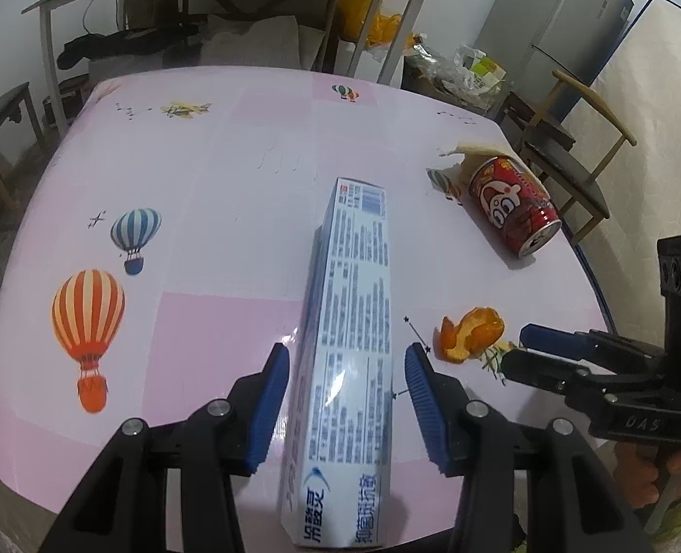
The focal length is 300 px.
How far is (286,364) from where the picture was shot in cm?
11.8

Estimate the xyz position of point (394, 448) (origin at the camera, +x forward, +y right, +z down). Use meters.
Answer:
(0.146, 0.030, 0.096)

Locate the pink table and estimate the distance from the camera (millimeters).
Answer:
(207, 195), 218 millimeters

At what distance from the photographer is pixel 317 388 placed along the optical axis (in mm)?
111

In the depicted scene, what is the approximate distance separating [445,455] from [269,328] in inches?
5.02

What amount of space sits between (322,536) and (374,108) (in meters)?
0.446

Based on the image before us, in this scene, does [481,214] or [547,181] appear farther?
[547,181]

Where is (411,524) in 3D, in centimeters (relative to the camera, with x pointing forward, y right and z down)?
(12.1, 3.9, 13.9)

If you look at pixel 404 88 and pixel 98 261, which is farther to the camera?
pixel 404 88

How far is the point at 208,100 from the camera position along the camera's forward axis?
0.309m

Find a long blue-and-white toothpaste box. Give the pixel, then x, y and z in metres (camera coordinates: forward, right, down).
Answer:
(351, 321), at (0.132, 0.005, 0.020)

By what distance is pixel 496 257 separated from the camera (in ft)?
0.861

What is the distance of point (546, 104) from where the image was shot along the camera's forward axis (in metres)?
0.831

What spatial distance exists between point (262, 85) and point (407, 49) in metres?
1.467

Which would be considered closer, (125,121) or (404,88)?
(125,121)

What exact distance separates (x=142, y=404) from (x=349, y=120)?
0.359m

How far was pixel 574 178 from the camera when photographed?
73.5 cm

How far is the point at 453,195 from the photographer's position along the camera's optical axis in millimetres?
300

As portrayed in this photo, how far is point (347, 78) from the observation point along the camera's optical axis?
423 mm

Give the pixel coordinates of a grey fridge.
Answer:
(558, 25)
